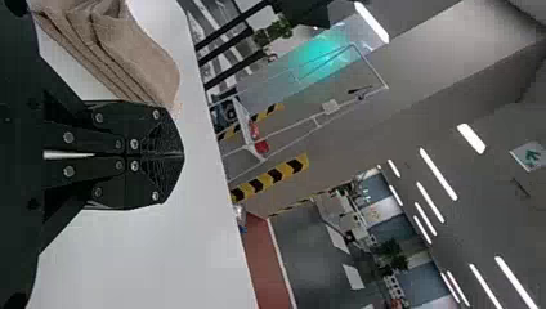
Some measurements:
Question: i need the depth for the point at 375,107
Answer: 7.3 ft

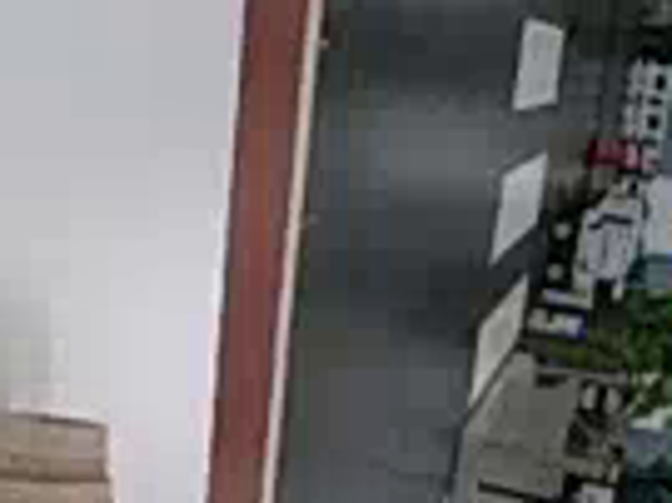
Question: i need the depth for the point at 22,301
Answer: 1.2 ft

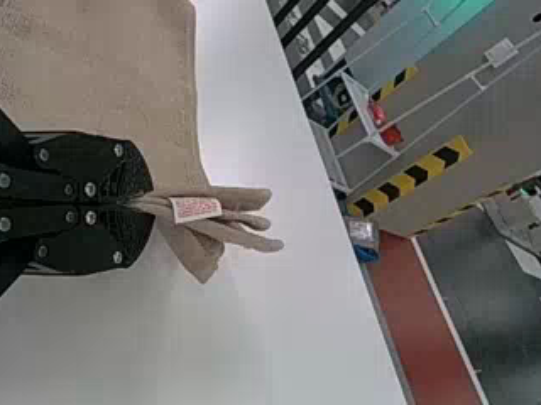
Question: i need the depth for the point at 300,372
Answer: 1.1 ft

